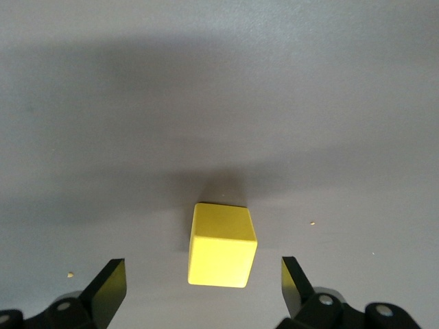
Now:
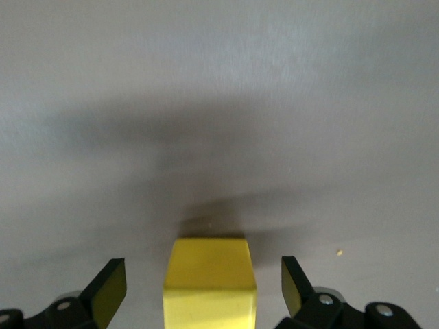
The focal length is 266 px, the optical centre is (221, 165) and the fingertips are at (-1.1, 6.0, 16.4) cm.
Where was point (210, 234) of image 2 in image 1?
[222, 201]
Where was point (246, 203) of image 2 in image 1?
[252, 182]
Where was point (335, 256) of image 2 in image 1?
[308, 226]
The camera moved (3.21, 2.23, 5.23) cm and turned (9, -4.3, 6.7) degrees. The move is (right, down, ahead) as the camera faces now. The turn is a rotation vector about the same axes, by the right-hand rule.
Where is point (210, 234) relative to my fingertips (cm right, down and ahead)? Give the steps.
Same point in image 1: (222, 201)
Lens distortion: small
With the camera's turn undone = (222, 201) rotated by (-9, 4.3, -6.7) degrees = (249, 243)
Parallax in x = 249 − 210 = 39 px
Pixels from centre = 249 − 221 = 28 px
Depth = (focal length × move right − pixels from centre × move ahead) ÷ parallax = (266 × 3.21 − 28 × 5.23) ÷ 39 = (853.86 − 146.44) ÷ 39 = 707.42 ÷ 39 = 18.1 cm
Right of the camera = (x − centre x) × depth ÷ focal length = (210 − 221) × 18.1 ÷ 266 = -0.7 cm
Down from the camera = (y − centre y) × depth ÷ focal length = (234 − 165) × 18.1 ÷ 266 = 4.7 cm
From the fingertips = (right, down, depth) − fingertips = (-0.7, 4.7, 18.1) − (-1.1, 6.0, 16.4) = (0.4, -1.3, 1.7) cm
If I closed now, would that point be between the fingertips? no
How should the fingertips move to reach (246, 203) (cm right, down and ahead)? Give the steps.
Same point in image 1: (252, 182)
Lens distortion: small
With the camera's turn undone = (252, 182) rotated by (-9, 4.3, -6.7) degrees = (278, 220)
Parallax in x = 278 − 246 = 32 px
Pixels from centre = 278 − 221 = 57 px
Depth = (focal length × move right − pixels from centre × move ahead) ÷ parallax = (266 × 3.21 − 57 × 5.23) ÷ 32 = (853.86 − 298.11) ÷ 32 = 555.75 ÷ 32 = 17.4 cm
Right of the camera = (x − centre x) × depth ÷ focal length = (246 − 221) × 17.4 ÷ 266 = 1.6 cm
Down from the camera = (y − centre y) × depth ÷ focal length = (203 − 165) × 17.4 ÷ 266 = 2.5 cm
From the fingertips = (right, down, depth) − fingertips = (1.6, 2.5, 17.4) − (-1.1, 6.0, 16.4) = (2.7, -3.5, 1.0) cm
If I closed now, would that point be between the fingertips? no
